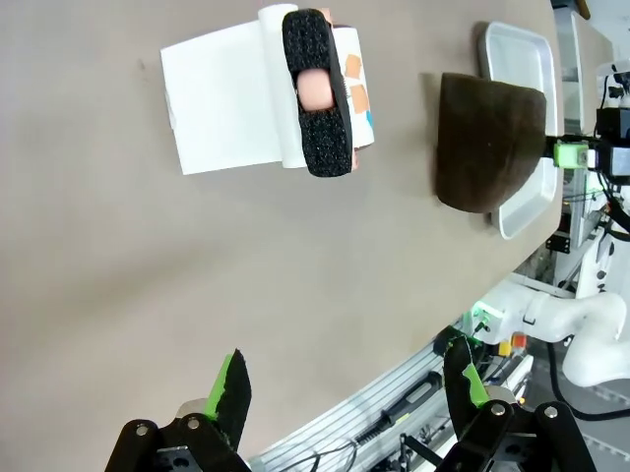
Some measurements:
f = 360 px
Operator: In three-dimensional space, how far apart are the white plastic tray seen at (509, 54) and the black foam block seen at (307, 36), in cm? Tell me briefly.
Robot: I'd say 53.6 centimetres.
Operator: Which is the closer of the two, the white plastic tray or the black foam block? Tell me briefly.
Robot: The black foam block is closer.
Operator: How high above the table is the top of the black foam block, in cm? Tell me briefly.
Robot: Its top is 15.1 centimetres up.
